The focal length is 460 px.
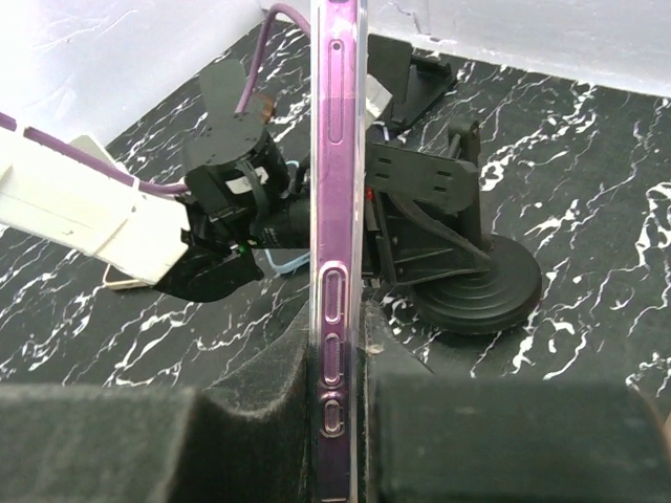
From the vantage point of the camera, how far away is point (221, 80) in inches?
24.65

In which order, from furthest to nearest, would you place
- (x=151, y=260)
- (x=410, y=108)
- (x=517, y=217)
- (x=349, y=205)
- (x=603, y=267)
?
(x=410, y=108), (x=517, y=217), (x=603, y=267), (x=151, y=260), (x=349, y=205)

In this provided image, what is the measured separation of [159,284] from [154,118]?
47.3 cm

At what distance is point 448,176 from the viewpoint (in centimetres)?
25.6

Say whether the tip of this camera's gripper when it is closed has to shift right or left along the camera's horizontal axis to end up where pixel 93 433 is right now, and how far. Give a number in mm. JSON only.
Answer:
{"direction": "left", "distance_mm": 19}

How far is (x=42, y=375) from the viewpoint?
0.50m

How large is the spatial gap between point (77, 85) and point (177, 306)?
1.479 ft

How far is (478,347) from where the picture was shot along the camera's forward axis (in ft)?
1.22

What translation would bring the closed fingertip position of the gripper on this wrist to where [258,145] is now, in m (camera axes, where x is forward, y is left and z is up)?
(0.169, 0.055, 0.092)

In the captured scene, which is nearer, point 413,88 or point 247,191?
point 247,191

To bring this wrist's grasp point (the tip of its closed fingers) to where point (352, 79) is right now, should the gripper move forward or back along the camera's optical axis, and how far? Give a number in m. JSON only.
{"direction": "back", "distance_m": 0.061}

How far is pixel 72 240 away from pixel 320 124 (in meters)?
0.29

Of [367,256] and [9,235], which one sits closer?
[367,256]

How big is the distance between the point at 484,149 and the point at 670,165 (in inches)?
7.13

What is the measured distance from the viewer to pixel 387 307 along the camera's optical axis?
42.1 cm

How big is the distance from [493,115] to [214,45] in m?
0.57

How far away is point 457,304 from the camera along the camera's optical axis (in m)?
0.37

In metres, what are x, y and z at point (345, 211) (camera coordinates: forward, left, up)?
(0.092, -0.002, 0.008)

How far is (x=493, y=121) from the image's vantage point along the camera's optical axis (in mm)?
525

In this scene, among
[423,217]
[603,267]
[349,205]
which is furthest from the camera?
[603,267]

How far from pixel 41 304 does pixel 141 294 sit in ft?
0.46

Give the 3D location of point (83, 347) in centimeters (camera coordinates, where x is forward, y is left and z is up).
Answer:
(50.3, 26.9, -10.3)

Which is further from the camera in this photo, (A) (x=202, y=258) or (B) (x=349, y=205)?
(A) (x=202, y=258)

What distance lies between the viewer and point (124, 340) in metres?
0.49

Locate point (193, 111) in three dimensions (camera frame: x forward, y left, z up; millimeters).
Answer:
(727, 220, 219)

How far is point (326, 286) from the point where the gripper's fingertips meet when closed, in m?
0.05

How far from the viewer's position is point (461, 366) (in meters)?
0.37
